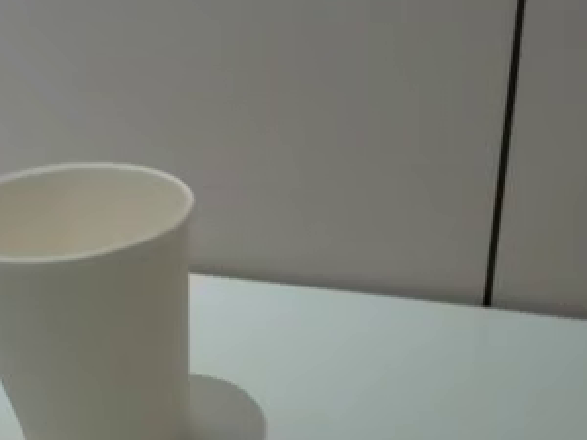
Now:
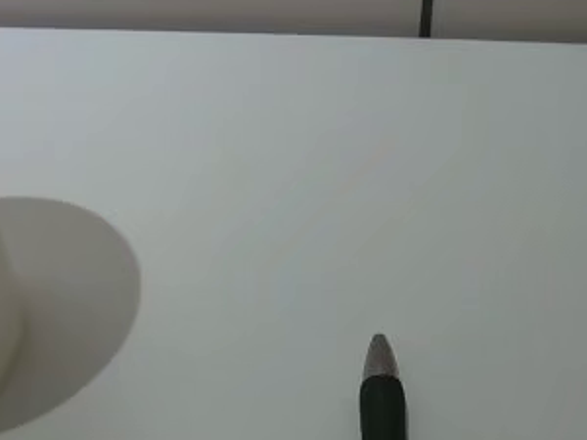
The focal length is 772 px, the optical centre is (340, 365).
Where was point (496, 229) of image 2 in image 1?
[515, 428]
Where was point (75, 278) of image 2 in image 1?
[222, 425]
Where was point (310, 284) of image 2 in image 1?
out of view
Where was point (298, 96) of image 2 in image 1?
[390, 333]
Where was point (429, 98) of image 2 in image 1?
[482, 343]
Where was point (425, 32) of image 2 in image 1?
[487, 299]
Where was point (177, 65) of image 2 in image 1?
[310, 307]
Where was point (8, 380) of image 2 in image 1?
out of view
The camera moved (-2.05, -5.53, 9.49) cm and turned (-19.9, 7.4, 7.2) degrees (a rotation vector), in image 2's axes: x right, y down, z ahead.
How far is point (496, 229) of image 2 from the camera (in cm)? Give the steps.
Match in image 1: (515, 428)
Lens distortion: small
With the camera's turn undone = (515, 428) rotated by (19.9, -7.4, -7.2) degrees = (406, 140)
Parallax in x = 406 − 496 = -90 px
Pixels from centre = 406 − 340 = 66 px
Depth = (focal length × move right − pixels from centre × move ahead) / parallax = (772 × (-2.05) − 66 × 9.49) / (-90) = (-1582.6 − 626.34) / (-90) = -2208.94 / (-90) = 24.5 cm
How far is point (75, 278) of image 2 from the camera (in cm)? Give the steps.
Match in image 1: (222, 425)
Lens distortion: small
With the camera's turn undone = (222, 425) rotated by (19.9, -7.4, -7.2) degrees = (103, 172)
Parallax in y = 172 − 278 = -106 px
Pixels from centre = 172 − 365 = -193 px
Depth = (focal length × move down − pixels from centre × move ahead) / parallax = (772 × (-5.53) − (-193) × 9.49) / (-106) = (-4269.16 − (-1831.57)) / (-106) = -2437.59 / (-106) = 23.0 cm
